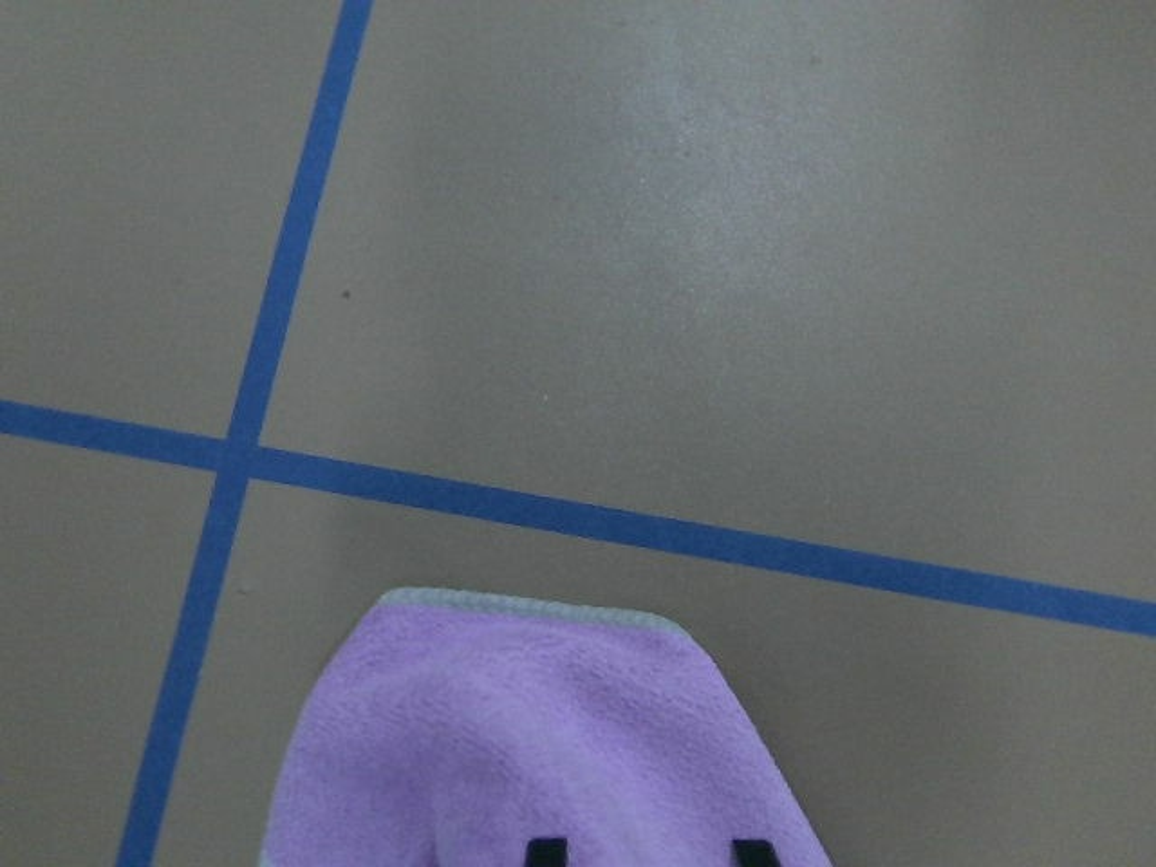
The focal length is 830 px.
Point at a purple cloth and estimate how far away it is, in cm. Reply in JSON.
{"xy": [475, 723], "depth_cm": 19.4}
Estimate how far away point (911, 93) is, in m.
0.28
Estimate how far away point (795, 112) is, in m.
0.28
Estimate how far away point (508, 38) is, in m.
0.28
